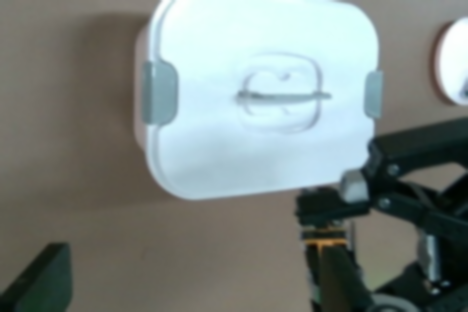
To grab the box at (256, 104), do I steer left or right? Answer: right
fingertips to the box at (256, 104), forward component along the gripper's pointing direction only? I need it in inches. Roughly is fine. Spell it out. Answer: thirteen inches
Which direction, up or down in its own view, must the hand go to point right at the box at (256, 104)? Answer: up
